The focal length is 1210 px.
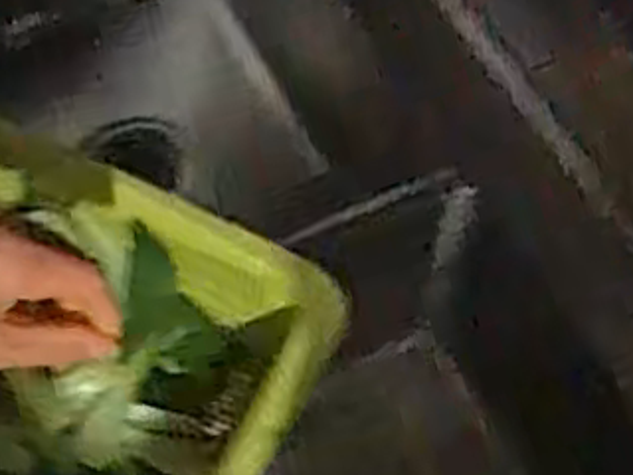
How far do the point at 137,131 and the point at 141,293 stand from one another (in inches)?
15.18

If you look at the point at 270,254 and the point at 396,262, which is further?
the point at 396,262

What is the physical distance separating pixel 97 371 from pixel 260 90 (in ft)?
2.362

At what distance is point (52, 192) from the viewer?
2.291 feet

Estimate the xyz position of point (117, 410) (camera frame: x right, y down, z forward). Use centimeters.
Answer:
(-10.7, 9.4, 64.6)

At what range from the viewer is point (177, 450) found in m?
0.658

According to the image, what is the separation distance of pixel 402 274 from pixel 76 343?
42.4 cm

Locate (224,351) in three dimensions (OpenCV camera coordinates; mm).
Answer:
(-53, 65, 690)

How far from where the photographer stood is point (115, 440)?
0.641 metres

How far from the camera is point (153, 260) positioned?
27.10 inches

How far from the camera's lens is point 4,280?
1.547 ft

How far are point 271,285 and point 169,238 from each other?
64 millimetres

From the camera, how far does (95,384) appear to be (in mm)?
642

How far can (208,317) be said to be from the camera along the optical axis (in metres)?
0.690

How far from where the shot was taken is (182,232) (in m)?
0.679

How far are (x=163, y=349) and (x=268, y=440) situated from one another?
106 millimetres

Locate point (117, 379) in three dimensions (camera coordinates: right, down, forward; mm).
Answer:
(-109, 78, 660)

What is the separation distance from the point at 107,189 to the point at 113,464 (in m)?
0.157

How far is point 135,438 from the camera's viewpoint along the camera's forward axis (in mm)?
650

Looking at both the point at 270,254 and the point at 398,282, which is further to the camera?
the point at 398,282
